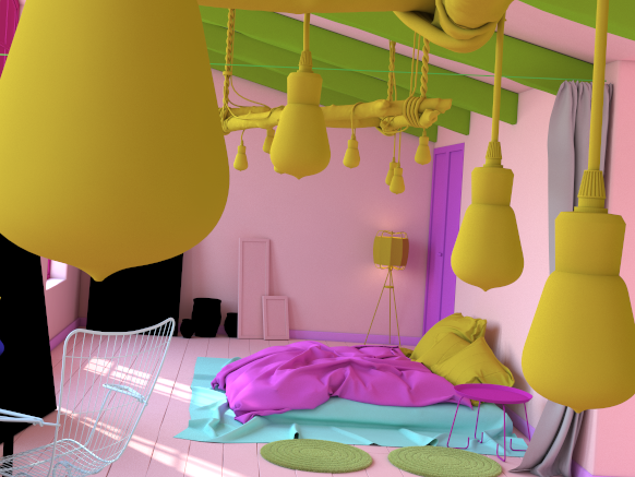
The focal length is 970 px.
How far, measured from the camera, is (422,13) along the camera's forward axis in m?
1.68

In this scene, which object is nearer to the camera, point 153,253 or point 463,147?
point 153,253

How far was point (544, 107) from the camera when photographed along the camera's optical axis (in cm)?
821

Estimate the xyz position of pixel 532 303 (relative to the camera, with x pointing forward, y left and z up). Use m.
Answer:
(8.28, -1.79, -0.54)

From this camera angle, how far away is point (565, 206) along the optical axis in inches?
267

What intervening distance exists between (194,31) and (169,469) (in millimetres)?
6422

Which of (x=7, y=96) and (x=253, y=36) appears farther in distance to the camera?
(x=253, y=36)

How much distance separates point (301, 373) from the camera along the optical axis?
8.20 meters

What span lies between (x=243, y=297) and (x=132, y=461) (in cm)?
577

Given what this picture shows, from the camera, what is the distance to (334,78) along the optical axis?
10.7 meters

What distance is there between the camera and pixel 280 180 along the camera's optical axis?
494 inches

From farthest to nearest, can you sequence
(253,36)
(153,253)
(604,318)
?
(253,36) > (604,318) > (153,253)

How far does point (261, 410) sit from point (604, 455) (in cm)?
268

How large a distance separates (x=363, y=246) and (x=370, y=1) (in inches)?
438

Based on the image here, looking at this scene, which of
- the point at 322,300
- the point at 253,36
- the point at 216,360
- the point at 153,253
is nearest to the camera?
the point at 153,253

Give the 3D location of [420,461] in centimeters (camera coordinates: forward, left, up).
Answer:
(712, -73, -160)

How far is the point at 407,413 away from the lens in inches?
321

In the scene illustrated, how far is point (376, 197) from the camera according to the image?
41.5 ft

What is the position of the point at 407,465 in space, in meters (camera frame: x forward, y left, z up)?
(6.97, -0.63, -1.60)

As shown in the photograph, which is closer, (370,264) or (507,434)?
(507,434)

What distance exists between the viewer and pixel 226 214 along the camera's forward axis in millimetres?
12510

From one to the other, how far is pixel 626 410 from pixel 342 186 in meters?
6.35
